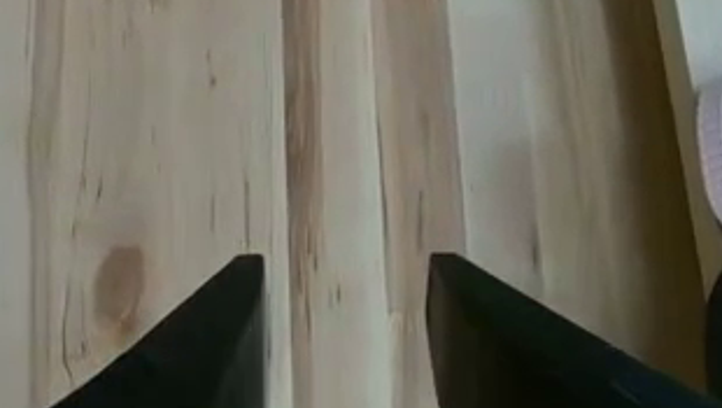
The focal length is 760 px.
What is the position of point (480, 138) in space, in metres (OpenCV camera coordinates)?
(0.054, -0.031, 0.355)

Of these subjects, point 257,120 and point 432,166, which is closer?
point 257,120

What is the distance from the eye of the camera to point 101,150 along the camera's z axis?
0.848ft

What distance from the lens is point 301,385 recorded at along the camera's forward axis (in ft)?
0.939

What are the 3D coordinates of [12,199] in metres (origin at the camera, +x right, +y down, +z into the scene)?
(-0.115, -0.001, 0.239)

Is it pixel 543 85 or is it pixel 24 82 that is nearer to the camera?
pixel 24 82

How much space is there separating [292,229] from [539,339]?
0.220m

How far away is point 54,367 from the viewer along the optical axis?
239 millimetres

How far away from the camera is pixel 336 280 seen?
0.302 m

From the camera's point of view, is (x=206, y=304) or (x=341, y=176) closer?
(x=206, y=304)

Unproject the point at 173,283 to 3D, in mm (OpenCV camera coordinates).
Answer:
(-67, 28, 265)

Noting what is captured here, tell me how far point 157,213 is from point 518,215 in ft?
0.567

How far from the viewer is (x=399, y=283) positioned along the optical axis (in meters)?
0.317

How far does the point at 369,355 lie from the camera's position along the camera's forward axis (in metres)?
0.304

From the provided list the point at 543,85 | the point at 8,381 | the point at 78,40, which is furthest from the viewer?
the point at 543,85

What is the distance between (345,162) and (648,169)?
188 millimetres

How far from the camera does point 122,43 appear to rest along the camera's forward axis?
10.56 inches

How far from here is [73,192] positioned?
0.251 metres

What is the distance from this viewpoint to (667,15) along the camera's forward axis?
379 millimetres

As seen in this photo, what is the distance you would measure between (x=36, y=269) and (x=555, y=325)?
202 millimetres

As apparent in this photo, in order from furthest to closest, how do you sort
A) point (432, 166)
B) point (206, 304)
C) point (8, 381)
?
point (432, 166)
point (8, 381)
point (206, 304)

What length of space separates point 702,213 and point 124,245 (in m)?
0.258

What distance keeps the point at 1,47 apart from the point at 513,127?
0.758ft
